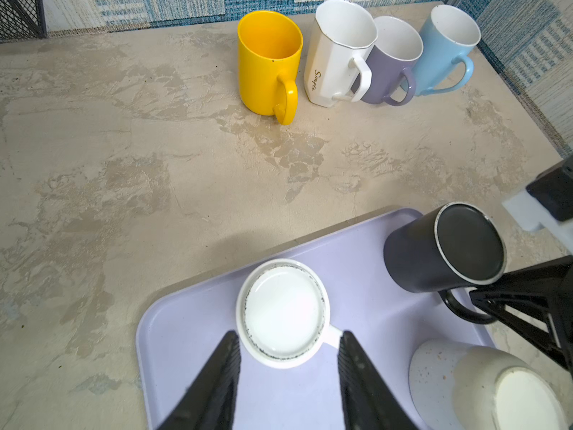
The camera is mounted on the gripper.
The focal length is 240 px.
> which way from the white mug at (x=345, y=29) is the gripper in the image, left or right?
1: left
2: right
1: left
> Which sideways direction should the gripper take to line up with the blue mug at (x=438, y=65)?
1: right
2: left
1: right
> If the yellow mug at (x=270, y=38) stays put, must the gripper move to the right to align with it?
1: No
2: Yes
1: No
